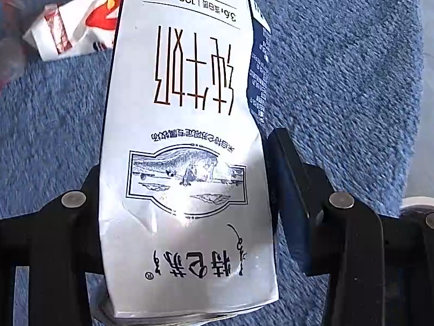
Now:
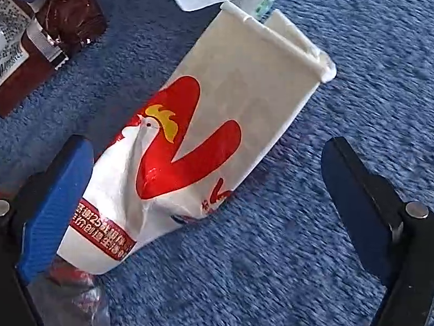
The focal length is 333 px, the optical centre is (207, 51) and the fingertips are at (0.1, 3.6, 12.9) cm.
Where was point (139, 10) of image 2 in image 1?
out of view
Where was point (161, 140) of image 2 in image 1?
[105, 6]
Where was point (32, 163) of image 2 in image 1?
[22, 11]
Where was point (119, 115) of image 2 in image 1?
out of view
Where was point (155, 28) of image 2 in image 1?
out of view
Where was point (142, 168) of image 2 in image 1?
[92, 13]
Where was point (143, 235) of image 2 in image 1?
[76, 46]
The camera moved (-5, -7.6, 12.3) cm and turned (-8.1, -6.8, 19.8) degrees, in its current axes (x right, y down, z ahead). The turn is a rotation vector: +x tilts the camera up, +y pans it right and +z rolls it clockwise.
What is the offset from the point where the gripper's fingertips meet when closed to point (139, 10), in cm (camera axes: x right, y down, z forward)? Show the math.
In image 1: out of view, so can't triangulate
Depth ≈ 17.6 cm
Right of the camera = (x - centre x) * depth / focal length = (139 - 207) * 17.6 / 333 = -3.6 cm
Down from the camera = (y - centre y) * depth / focal length = (10 - 51) * 17.6 / 333 = -2.2 cm
Offset = (right, down, depth) - fingertips = (-3.6, -2.2, 17.6) - (0.1, 3.6, 12.9) = (-3.7, -5.8, 4.7) cm
Is that point where the fingertips would close? no
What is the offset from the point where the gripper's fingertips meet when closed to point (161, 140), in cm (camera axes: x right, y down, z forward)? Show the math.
In image 1: (105, 6)
Lens distortion: small
Corrected for the turn = (105, 6) rotated by (8.1, 6.8, -19.8) degrees = (127, -9)
Disparity in y = -9 - 140 = -149 px
Pixels from centre = -9 - 51 = -60 px
Depth = (focal length * move down - pixels from centre * move ahead) / disparity = (333 * (-7.6) - (-60) * 12.3) / (-149) = (-2530.8 - (-738)) / (-149) = -1792.8 / (-149) = 12.0 cm
Right of the camera = (x - centre x) * depth / focal length = (161 - 207) * 12.0 / 333 = -1.7 cm
Down from the camera = (y - centre y) * depth / focal length = (140 - 51) * 12.0 / 333 = 3.2 cm
Offset = (right, down, depth) - fingertips = (-1.7, 3.2, 12.0) - (0.1, 3.6, 12.9) = (-1.8, -0.4, -0.9) cm
Is that point where the fingertips would close? yes
